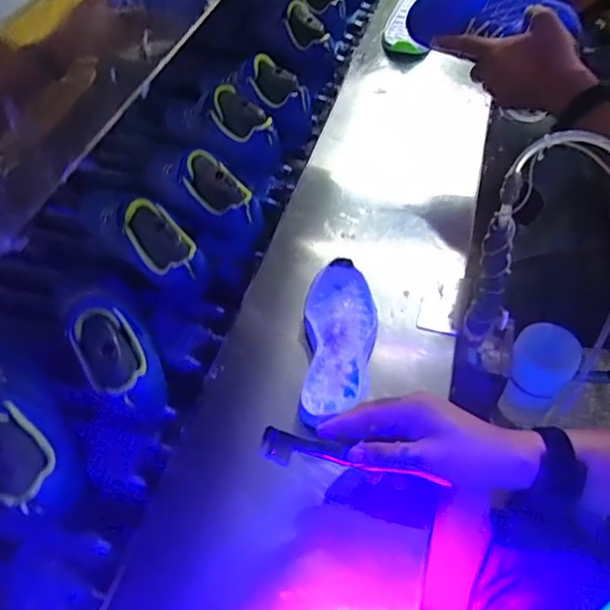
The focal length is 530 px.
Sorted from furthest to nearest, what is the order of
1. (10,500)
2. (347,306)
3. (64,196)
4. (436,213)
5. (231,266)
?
1. (436,213)
2. (64,196)
3. (231,266)
4. (347,306)
5. (10,500)

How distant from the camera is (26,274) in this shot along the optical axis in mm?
698

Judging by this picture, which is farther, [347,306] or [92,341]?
[347,306]

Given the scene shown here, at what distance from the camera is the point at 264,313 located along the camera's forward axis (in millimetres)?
606

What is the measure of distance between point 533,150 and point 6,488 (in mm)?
513

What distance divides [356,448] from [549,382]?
296 millimetres

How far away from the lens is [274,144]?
0.775 meters

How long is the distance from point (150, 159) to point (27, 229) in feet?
0.651

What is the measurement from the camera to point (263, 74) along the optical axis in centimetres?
81.8

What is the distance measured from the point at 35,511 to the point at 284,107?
2.078 ft

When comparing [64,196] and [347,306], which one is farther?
[64,196]

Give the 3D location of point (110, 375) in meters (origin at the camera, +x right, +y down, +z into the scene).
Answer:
(-0.183, 0.067, 0.509)

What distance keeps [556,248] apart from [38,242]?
696mm

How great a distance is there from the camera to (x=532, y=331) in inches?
24.35

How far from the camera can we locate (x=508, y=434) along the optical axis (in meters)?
0.419

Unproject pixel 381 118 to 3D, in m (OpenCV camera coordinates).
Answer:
(0.149, -0.356, 1.045)

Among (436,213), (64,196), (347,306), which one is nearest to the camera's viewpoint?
(347,306)

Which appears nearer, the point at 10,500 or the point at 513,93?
the point at 10,500

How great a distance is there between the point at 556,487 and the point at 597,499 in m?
0.035

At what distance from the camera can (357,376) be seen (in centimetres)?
52.3

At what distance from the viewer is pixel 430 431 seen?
16.11 inches

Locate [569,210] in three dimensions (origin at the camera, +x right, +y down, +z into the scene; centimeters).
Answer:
(38.1, -13.5, 75.6)

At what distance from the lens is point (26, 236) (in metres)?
0.735
